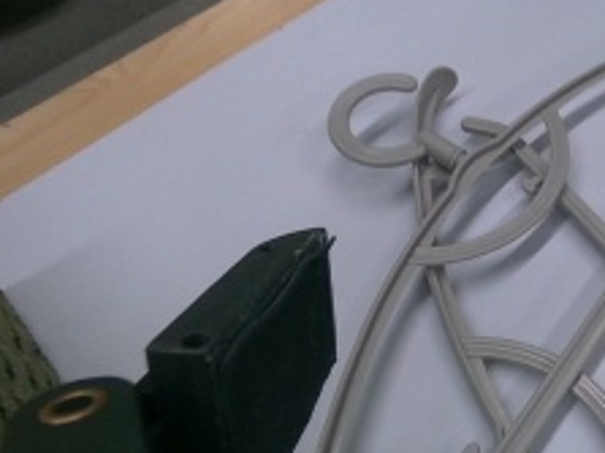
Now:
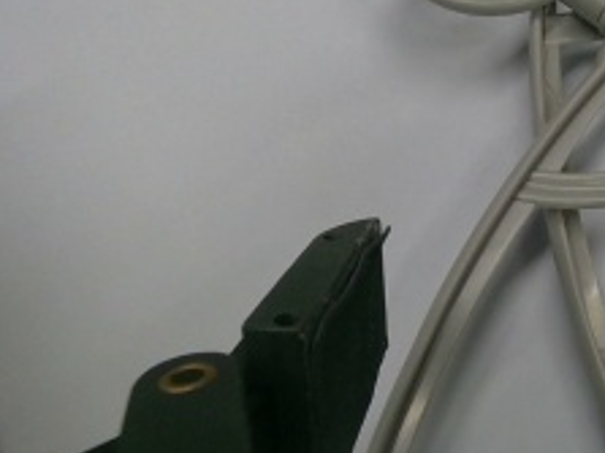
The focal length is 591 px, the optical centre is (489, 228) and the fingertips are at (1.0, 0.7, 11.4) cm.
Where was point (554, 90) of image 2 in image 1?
[428, 204]
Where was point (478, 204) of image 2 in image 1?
[389, 274]
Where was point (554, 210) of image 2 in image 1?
[430, 267]
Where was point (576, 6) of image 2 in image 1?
[437, 159]
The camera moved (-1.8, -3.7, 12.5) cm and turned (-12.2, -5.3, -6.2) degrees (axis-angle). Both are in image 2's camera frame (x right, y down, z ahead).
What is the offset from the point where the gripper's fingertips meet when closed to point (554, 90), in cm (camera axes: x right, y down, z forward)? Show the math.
Match in image 1: (428, 204)
Lens distortion: small
Corrected for the turn = (428, 204) rotated by (12.2, 5.3, 6.2) degrees = (492, 72)
Disparity in x = 492 − 554 = -62 px
Pixels from centre = 492 − 489 = 3 px
Depth = (focal length × move right − pixels from centre × move ahead) / disparity = (591 × (-1.8) − 3 × 12.5) / (-62) = (-1063.8 − 37.5) / (-62) = -1101.3 / (-62) = 17.8 cm
Right of the camera = (x − centre x) × depth / focal length = (554 − 489) × 17.8 / 591 = 2.0 cm
Down from the camera = (y − centre y) × depth / focal length = (90 − 228) × 17.8 / 591 = -4.2 cm
Offset = (right, down, depth) − fingertips = (2.0, -4.2, 17.8) − (1.0, 0.7, 11.4) = (1.0, -4.9, 6.4) cm
Between the fingers? no
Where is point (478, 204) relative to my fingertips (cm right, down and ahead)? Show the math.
Match in image 1: (389, 274)
Lens distortion: small
Corrected for the turn = (389, 274) rotated by (12.2, 5.3, 6.2) degrees = (447, 140)
Disparity in y = 140 − 204 = -64 px
Pixels from centre = 140 − 228 = -88 px
Depth = (focal length × move down − pixels from centre × move ahead) / disparity = (591 × (-3.7) − (-88) × 12.5) / (-64) = (-2186.7 − (-1100)) / (-64) = -1086.7 / (-64) = 17.0 cm
Right of the camera = (x − centre x) × depth / focal length = (478 − 489) × 17.0 / 591 = -0.3 cm
Down from the camera = (y − centre y) × depth / focal length = (204 − 228) × 17.0 / 591 = -0.7 cm
Offset = (right, down, depth) − fingertips = (-0.3, -0.7, 17.0) − (1.0, 0.7, 11.4) = (-1.3, -1.4, 5.6) cm
Between the fingers? no
